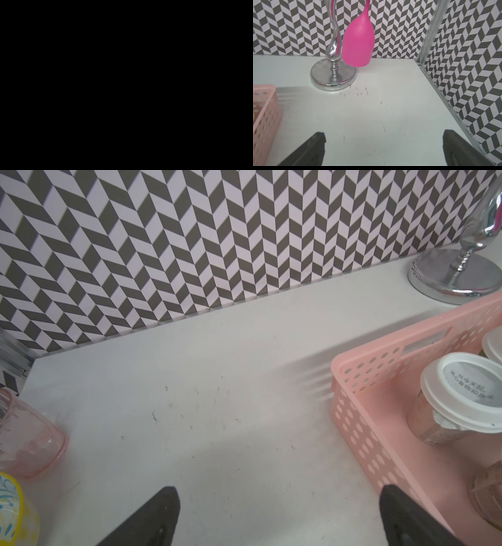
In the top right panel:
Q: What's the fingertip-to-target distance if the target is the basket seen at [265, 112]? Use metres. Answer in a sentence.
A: The basket seen at [265, 112] lies roughly 0.230 m from the fingertips.
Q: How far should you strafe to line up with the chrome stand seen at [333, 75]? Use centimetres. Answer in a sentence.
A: In the left-right direction, the chrome stand seen at [333, 75] is displaced from the claw by 14.5 cm left.
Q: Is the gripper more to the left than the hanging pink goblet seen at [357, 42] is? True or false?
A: false
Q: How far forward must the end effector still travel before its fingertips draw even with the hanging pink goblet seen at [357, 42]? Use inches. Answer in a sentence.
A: The axial distance from the jaws to the hanging pink goblet seen at [357, 42] is 8.1 in.
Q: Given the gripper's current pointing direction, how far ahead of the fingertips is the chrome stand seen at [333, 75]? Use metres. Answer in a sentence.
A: Along where the gripper points, the separation between its tips and the chrome stand seen at [333, 75] is 0.277 m.
